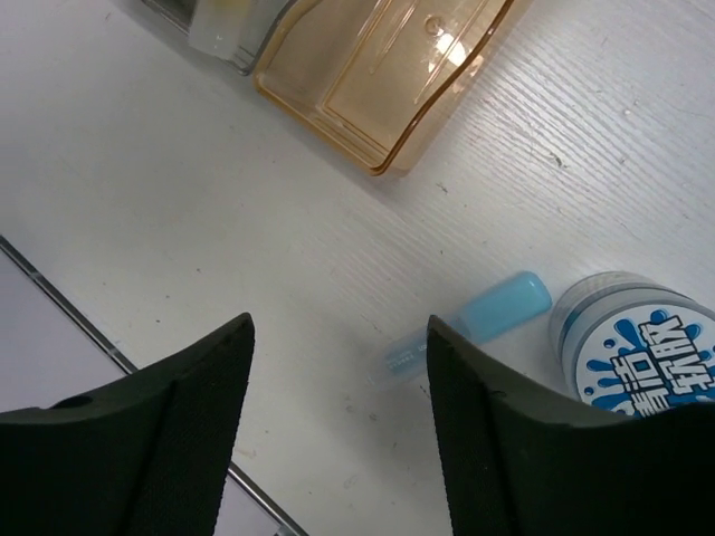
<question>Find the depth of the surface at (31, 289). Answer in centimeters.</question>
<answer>~35.8 centimeters.</answer>
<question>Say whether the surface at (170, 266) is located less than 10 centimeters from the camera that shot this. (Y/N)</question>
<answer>N.</answer>
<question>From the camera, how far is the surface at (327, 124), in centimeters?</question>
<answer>~26.5 centimeters.</answer>
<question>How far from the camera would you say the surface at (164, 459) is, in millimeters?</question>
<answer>~81 millimeters.</answer>
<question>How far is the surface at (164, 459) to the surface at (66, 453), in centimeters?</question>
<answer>~3.0 centimeters.</answer>
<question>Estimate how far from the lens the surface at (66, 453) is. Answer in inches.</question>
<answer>~2.1 inches.</answer>
